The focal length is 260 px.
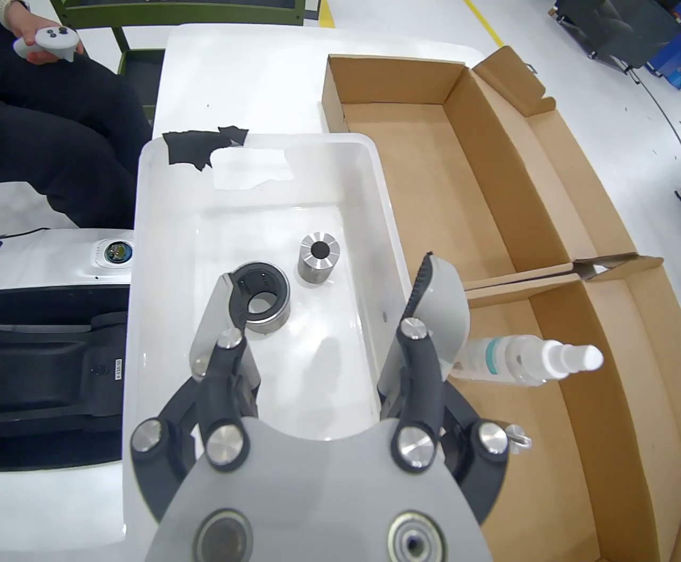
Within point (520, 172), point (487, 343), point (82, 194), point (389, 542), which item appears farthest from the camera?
point (82, 194)

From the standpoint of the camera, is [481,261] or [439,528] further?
[481,261]

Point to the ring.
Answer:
[274, 319]

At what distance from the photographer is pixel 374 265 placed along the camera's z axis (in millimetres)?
237

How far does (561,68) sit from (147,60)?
2.61 metres

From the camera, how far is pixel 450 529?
0.144ft

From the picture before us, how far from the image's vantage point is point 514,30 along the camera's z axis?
1753 millimetres

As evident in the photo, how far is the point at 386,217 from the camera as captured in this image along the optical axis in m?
0.21

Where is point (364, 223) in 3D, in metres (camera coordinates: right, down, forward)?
(0.031, -0.046, 0.255)

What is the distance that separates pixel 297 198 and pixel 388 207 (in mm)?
125

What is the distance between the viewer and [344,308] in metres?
0.28

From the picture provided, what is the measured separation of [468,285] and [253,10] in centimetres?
90.9

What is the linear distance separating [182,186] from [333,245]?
15.6cm

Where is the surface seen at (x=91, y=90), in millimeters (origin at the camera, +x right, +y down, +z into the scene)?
(-460, -340, 440)

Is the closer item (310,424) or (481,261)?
(310,424)

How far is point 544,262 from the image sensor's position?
283 mm

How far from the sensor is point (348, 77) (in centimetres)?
33.6

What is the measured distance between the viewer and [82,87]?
430 millimetres
